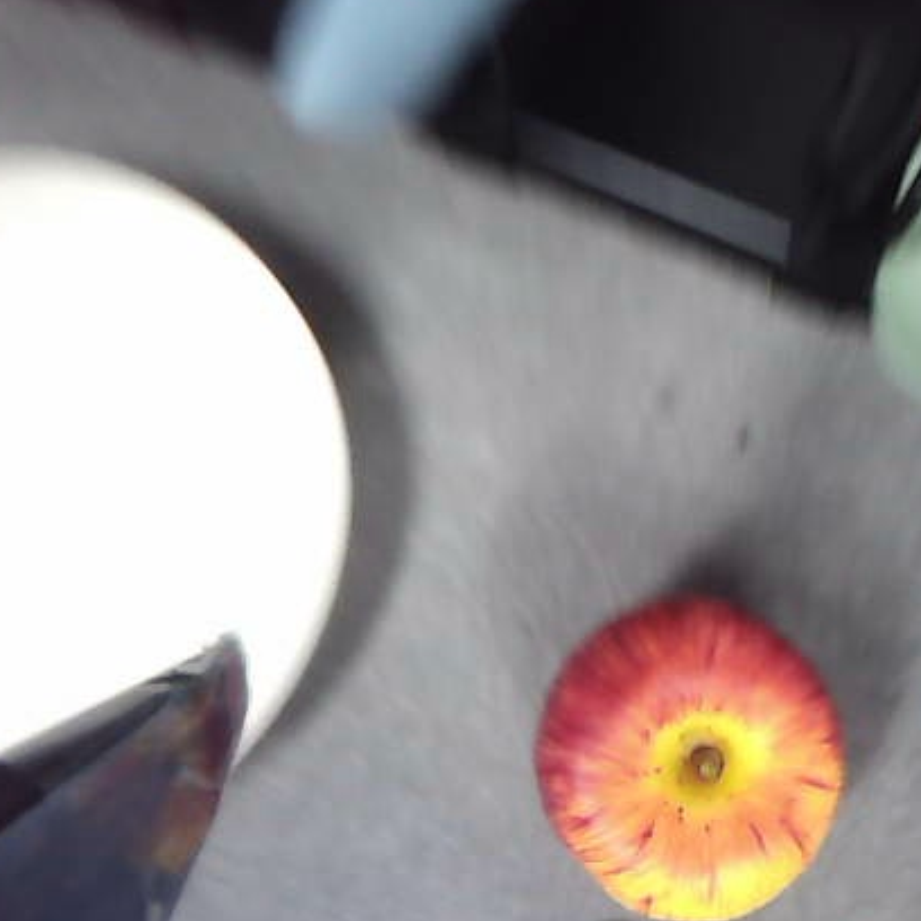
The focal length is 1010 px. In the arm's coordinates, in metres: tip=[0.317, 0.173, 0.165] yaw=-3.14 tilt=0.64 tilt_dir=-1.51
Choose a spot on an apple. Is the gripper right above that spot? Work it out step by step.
Apple: at (691, 759)
Going straight down, the gripper lands at: (615, 701)
Gap right in the image ≈ 0.017 m
Gap up in the image ≈ -0.012 m
Image right, in the arm's axes = (cos(yaw), sin(yaw)) = (cos(-3.14), sin(-3.14)) = (-1.000, -0.002)
Image up, in the arm's axes = (-sin(yaw), cos(yaw)) = (0.002, -1.000)
Move = gap right × image right + gap up × image up = 0.017 × (-1.000, -0.002) + (-0.012) × (0.002, -1.000) = (-0.017, 0.012) m
Goal = tip + move = (0.317, 0.173) + (-0.017, 0.012) = (0.300, 0.185) m
Length of the move = √((-0.017)² + 0.012²) = 0.021 m
Lined up (within 0.02 m)? 0.021 ≥ 0.02, so no
